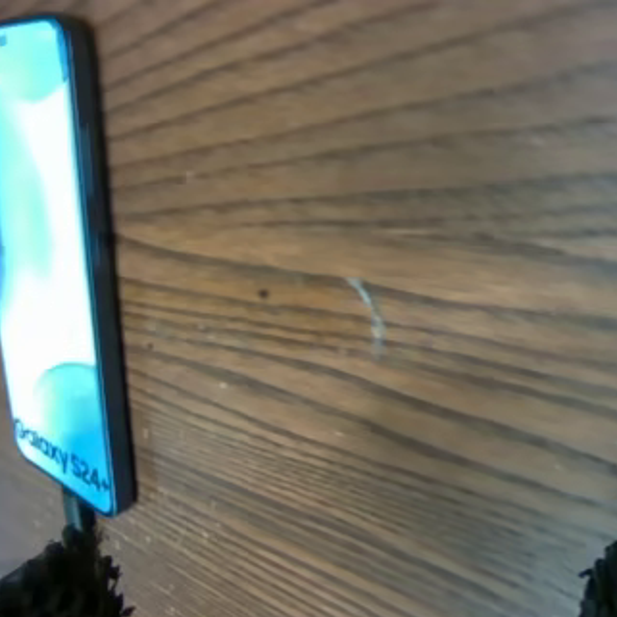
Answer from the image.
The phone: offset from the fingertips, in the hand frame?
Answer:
left 10.1 centimetres, then up 7.2 centimetres, then forward 12.5 centimetres
